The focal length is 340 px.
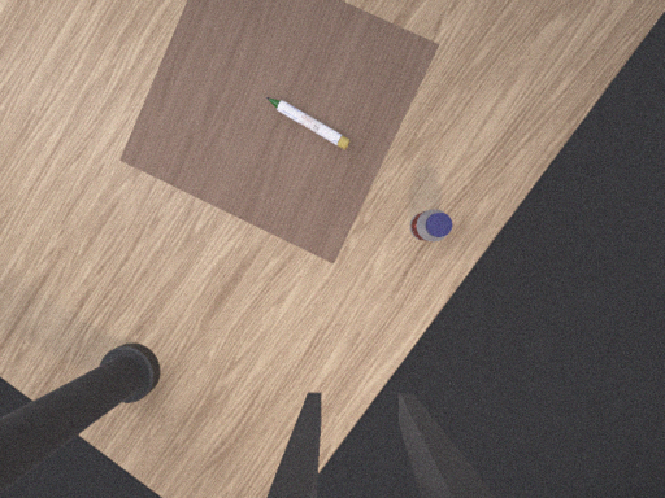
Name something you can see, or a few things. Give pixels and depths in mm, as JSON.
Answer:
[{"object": "marker", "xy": [311, 123], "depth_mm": 495}, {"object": "bottle", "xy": [430, 225], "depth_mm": 412}]

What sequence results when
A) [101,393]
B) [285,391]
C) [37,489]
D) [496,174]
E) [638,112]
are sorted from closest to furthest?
[101,393]
[496,174]
[285,391]
[638,112]
[37,489]

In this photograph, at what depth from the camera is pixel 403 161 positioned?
19.90 inches

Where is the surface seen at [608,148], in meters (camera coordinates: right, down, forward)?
(1.076, -0.392, 1.326)

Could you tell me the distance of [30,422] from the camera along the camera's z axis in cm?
34.5

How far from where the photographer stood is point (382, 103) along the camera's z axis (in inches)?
19.76

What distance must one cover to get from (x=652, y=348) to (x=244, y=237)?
66.04 inches

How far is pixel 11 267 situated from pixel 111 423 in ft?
0.99

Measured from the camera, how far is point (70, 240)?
1.792 feet

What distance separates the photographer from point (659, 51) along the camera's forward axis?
4.258ft

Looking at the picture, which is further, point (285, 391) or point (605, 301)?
point (605, 301)

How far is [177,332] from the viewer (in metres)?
0.54

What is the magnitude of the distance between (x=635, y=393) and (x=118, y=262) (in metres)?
1.84

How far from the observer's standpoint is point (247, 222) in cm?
52.5

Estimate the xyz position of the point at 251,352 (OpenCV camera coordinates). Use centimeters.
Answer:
(-12.7, 16.2, 53.4)

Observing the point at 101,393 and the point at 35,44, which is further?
the point at 35,44

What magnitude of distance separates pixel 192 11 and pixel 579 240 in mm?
1491

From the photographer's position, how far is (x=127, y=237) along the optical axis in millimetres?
540
